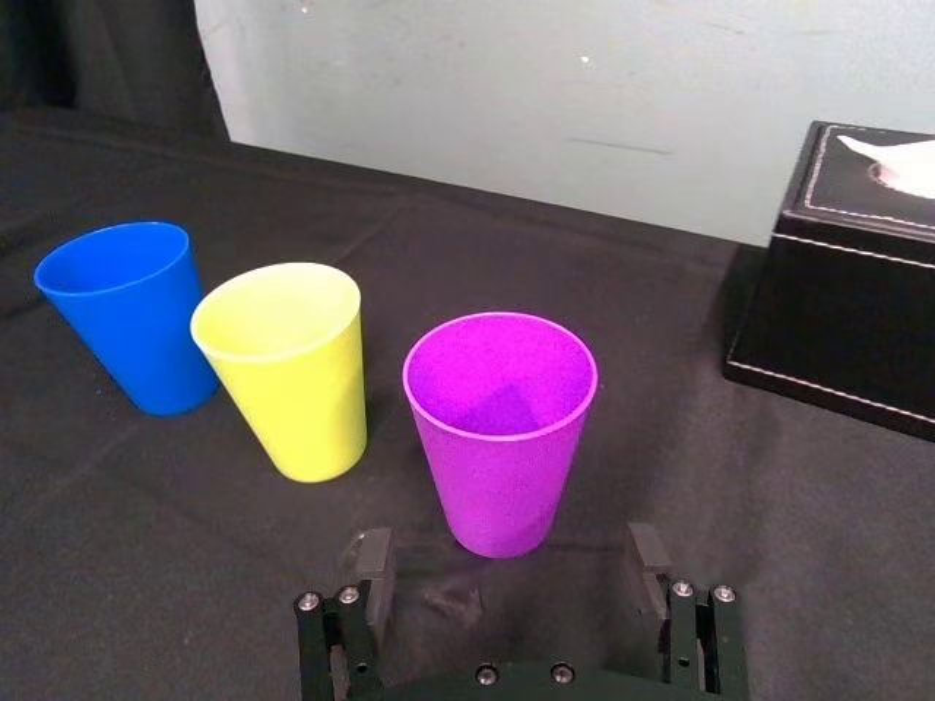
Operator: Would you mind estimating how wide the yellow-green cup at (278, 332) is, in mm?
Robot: I'd estimate 56 millimeters.
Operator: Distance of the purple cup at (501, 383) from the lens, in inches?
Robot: It's roughly 9.1 inches from the lens.
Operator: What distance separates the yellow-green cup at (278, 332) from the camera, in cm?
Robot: Around 25.7 centimeters.
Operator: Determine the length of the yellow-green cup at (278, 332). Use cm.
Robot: It measures roughly 9.1 centimeters.
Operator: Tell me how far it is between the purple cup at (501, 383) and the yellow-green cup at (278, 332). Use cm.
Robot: 10.4 centimeters or so.
